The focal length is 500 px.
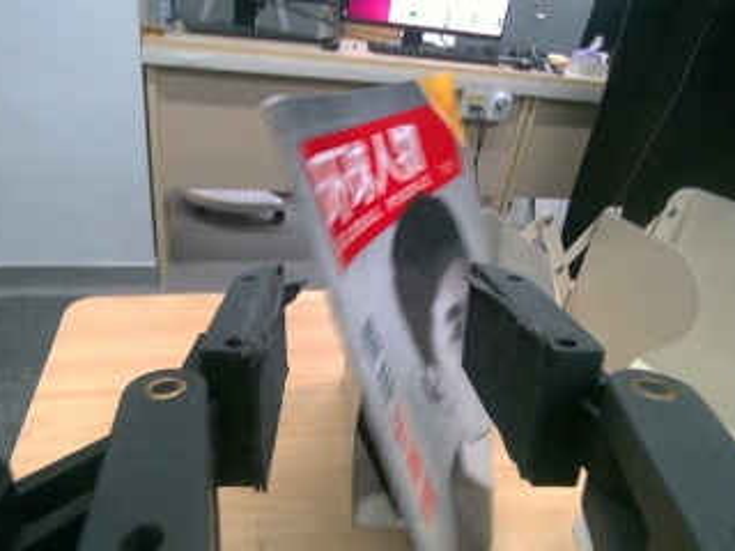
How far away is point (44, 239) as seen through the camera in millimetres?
1405

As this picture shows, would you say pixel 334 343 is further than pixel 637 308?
Yes

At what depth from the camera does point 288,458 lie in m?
0.341

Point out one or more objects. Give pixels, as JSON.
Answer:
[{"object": "magazine", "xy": [400, 311]}]

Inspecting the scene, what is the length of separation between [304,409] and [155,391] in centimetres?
33.2

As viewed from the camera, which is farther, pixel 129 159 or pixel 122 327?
pixel 129 159

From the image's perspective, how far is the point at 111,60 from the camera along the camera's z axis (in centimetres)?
122.8

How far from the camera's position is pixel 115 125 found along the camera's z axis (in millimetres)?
1306

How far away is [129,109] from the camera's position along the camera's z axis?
1297 mm

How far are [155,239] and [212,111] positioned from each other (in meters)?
0.439

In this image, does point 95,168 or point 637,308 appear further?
point 95,168

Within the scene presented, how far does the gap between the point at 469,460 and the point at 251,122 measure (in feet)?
4.475

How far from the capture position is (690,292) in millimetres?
364

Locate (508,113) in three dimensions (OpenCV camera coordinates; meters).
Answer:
(0.459, -0.531, 1.676)

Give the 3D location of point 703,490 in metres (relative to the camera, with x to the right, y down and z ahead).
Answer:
(0.033, 0.021, 0.052)

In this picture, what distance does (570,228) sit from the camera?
1.685 meters

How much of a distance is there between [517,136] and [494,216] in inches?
58.21

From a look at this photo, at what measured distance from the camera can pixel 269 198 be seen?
211.7cm
